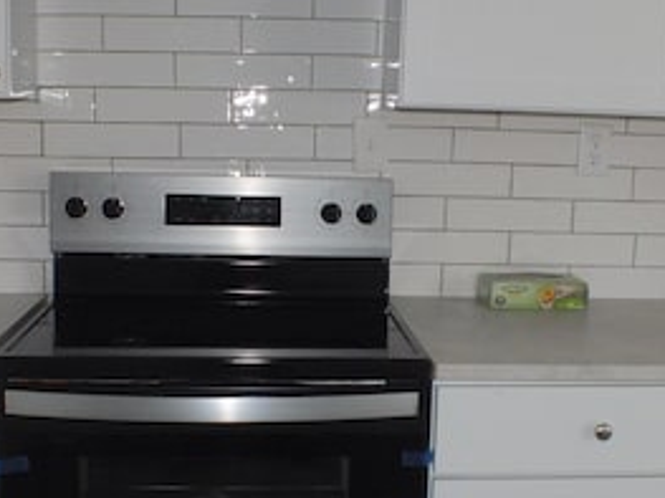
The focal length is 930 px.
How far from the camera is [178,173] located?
6.79ft

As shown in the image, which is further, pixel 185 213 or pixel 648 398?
pixel 185 213

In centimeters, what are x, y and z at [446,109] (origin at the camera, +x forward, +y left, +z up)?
(197, -24, 29)

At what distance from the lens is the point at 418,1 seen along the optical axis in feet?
6.05

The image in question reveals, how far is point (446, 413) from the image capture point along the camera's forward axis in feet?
5.41

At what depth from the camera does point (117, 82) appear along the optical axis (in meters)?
2.10

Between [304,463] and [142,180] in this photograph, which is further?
[142,180]

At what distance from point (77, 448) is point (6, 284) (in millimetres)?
697

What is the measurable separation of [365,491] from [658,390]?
567mm

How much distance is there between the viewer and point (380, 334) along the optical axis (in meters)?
1.80

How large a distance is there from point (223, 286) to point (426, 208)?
0.51 meters

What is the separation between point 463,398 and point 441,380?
5cm

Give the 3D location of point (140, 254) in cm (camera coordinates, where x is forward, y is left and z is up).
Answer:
(204, 42, -1)

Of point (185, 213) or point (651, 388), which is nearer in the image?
point (651, 388)

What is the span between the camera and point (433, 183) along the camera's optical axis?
2.18 metres

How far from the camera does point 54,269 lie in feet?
6.74

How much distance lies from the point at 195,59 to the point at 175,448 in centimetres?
94

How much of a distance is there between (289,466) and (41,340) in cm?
51

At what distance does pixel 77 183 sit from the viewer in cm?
202

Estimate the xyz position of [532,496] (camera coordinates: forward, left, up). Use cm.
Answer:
(169, -36, -45)

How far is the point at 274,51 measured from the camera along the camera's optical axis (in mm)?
2116
